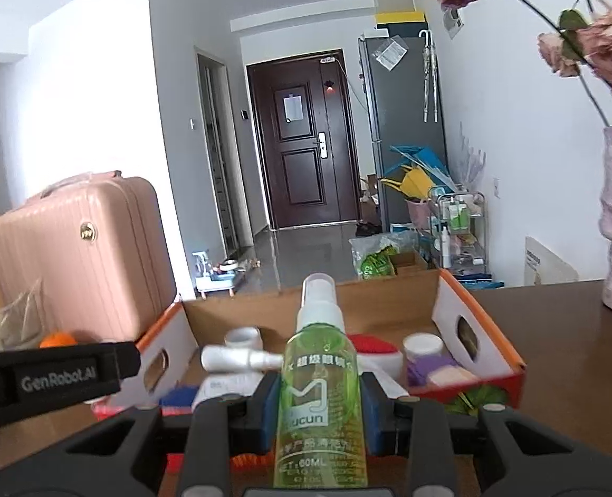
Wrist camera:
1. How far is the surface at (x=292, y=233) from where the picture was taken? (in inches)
181.5 inches.
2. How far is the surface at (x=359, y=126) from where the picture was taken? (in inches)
177.3 inches.
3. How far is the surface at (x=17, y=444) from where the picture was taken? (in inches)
12.1 inches.
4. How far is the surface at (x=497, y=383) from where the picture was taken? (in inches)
9.1 inches.
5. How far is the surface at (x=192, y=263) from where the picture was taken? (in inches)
116.8 inches.
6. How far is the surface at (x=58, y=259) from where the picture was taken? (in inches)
19.1 inches.
